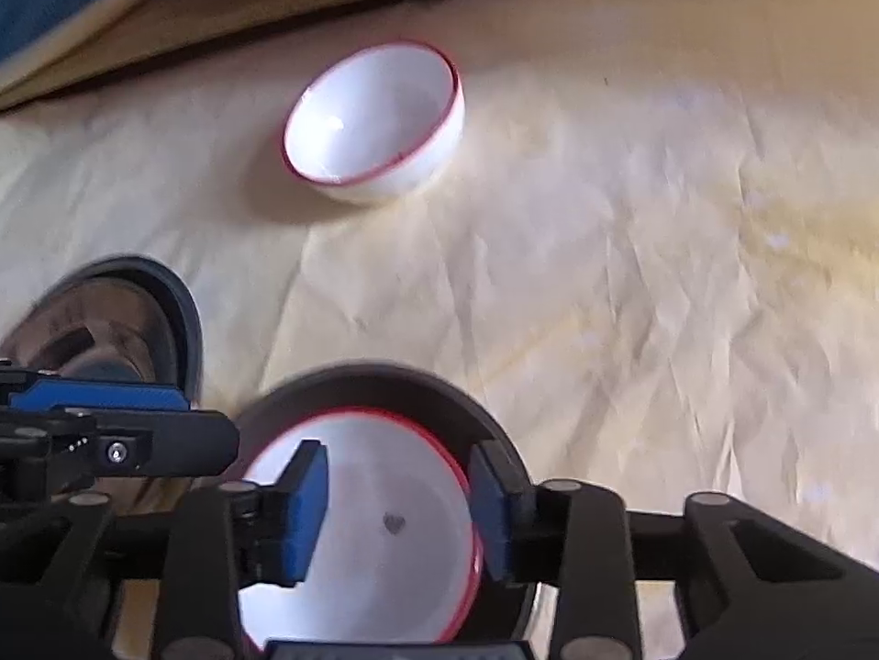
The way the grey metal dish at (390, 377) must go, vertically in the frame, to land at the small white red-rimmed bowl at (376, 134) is up.
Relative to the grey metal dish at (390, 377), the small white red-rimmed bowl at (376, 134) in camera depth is farther.
